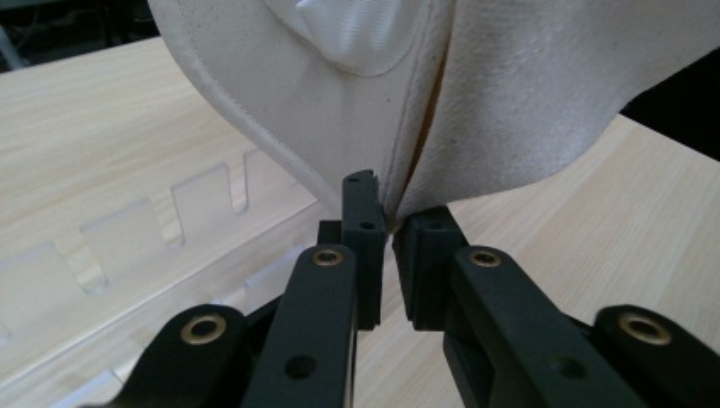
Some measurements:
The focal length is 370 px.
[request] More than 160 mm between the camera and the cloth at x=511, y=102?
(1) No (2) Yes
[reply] 1
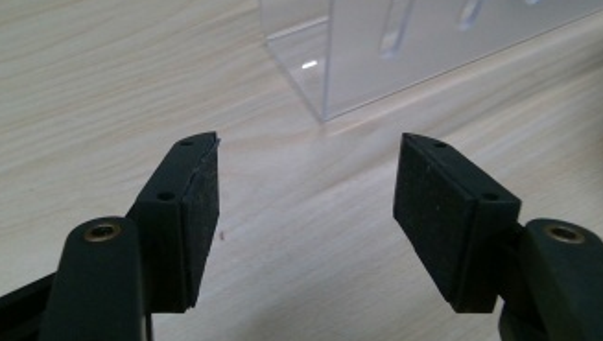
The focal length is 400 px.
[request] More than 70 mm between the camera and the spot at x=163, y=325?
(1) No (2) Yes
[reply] 2
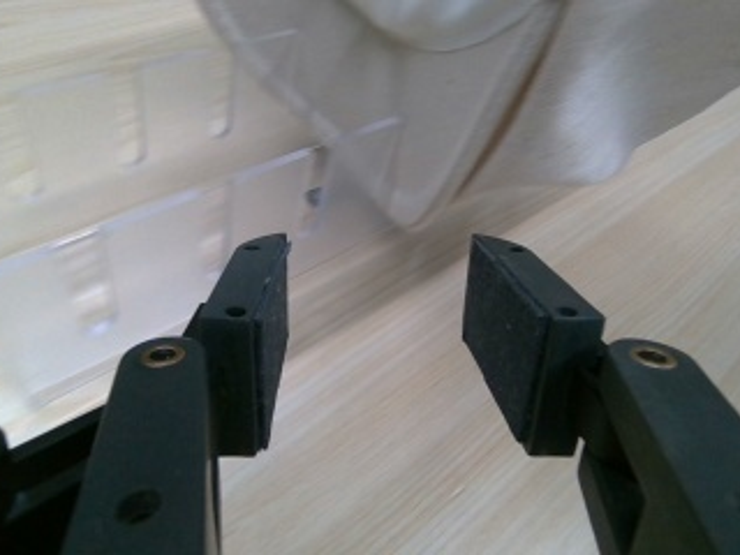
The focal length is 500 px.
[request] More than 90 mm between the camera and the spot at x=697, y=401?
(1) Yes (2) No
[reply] 2
